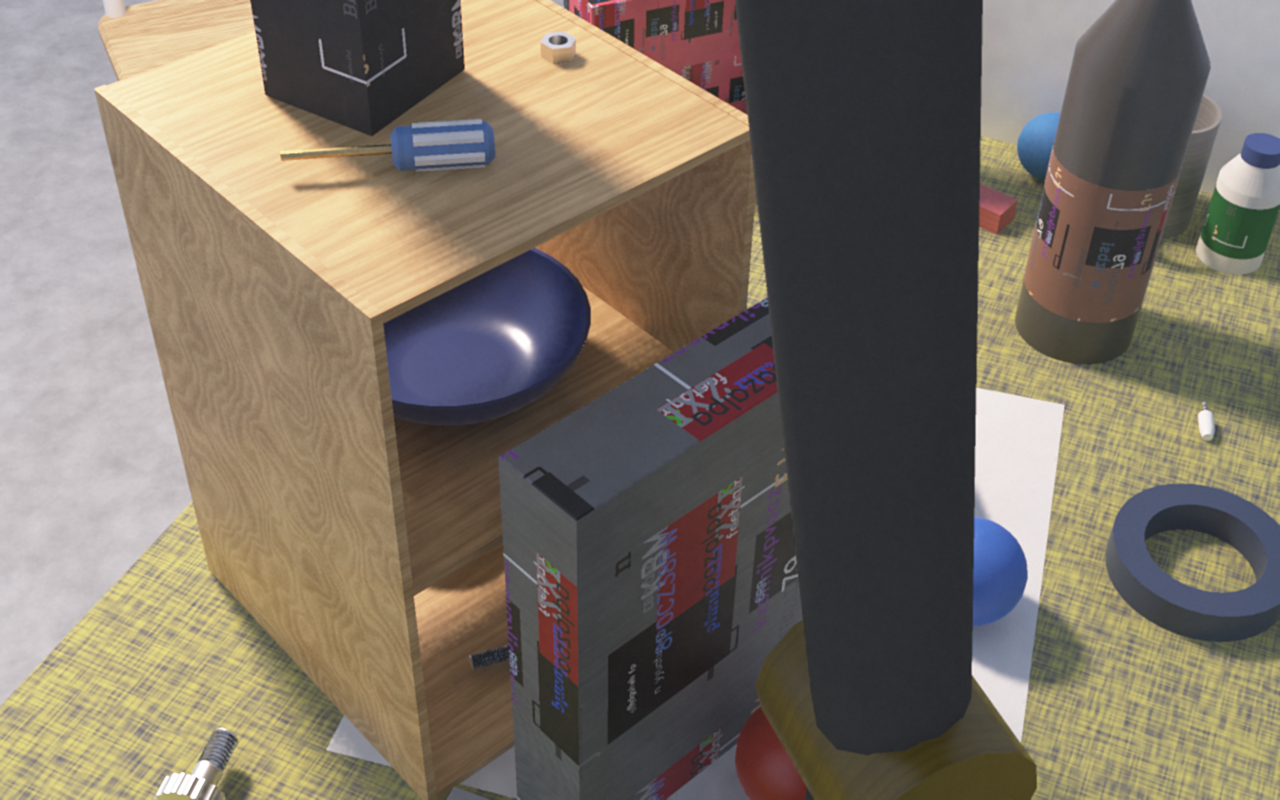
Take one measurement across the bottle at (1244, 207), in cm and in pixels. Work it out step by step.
Real size: about 11.3 cm
Endpoints: (1224, 272), (1267, 134)
Size in the image = sqrt((1267 - 1224)^2 + (272 - 134)^2) = 145 px
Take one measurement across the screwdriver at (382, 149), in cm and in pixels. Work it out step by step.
Real size: about 9.7 cm
Endpoints: (280, 156), (494, 142)
Size in the image = sqrt((494 - 280)^2 + (156 - 142)^2) = 214 px
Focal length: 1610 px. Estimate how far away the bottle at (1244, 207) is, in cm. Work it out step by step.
Depth = focal length * real size / size in the image = 1610 * 11.3 / 145 = 125.5 cm
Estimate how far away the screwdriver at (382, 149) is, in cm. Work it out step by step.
Depth = focal length * real size / size in the image = 1610 * 9.7 / 214 = 73.0 cm
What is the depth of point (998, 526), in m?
0.98
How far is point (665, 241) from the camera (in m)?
0.88
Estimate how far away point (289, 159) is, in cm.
73.3
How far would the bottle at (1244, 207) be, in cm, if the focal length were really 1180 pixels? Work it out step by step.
Depth = focal length * real size / size in the image = 1180 * 11.3 / 145 = 92.0 cm
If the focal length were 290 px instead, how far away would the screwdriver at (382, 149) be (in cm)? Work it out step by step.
Depth = focal length * real size / size in the image = 290 * 9.7 / 214 = 13.1 cm
